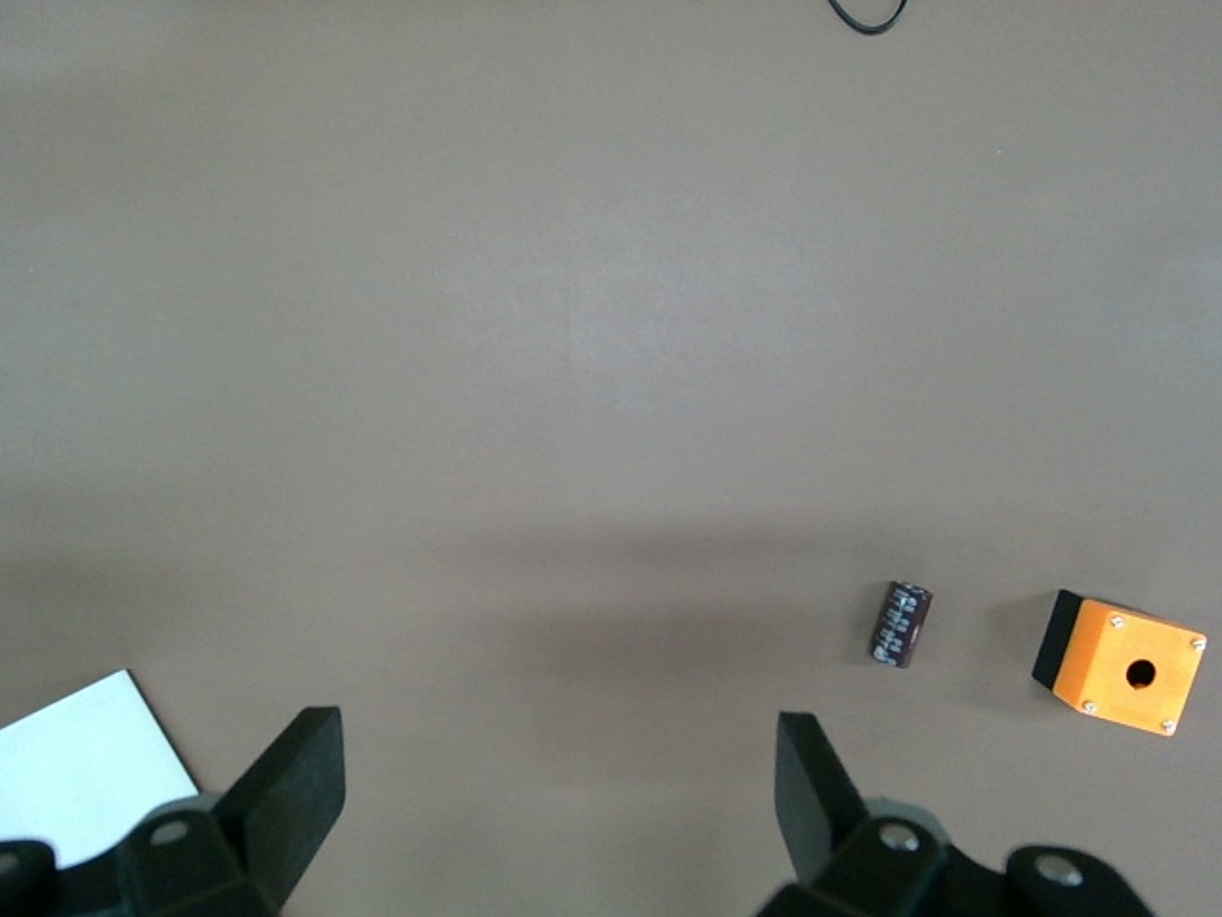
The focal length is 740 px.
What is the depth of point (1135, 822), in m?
0.595
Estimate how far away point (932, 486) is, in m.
0.578
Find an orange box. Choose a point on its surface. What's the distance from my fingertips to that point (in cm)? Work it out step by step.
Where the fingertips would meet: pixel (567, 730), depth ≈ 16.4 cm
Orange box: pixel (1117, 663), depth ≈ 52.2 cm
Forward = object depth − fingertip depth = 52.2 − 16.4 = 35.8 cm
Right of the fingertips ≈ 36.9 cm
Down from the fingertips ≈ 8.5 cm
Distance = √(forward² + right² + down²) = √(35.8² + 36.9² + 8.5²) = 52.1 cm
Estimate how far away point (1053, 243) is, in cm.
55.8
